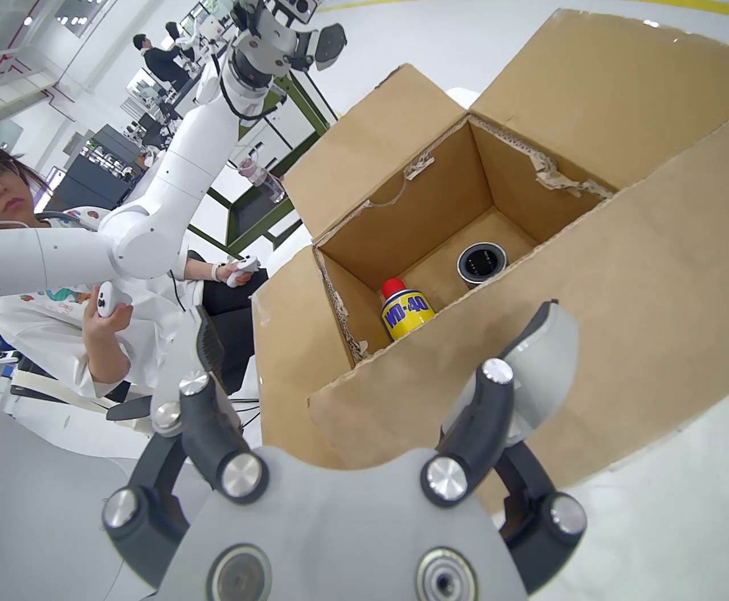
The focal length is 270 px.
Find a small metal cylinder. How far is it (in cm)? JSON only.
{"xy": [482, 262], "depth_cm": 30.5}
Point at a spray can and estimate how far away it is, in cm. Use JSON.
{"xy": [406, 309], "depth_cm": 33.2}
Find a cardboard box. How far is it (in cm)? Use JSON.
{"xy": [598, 103], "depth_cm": 18.5}
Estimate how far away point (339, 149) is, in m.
0.345
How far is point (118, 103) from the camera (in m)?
4.411
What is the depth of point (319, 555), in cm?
4.7
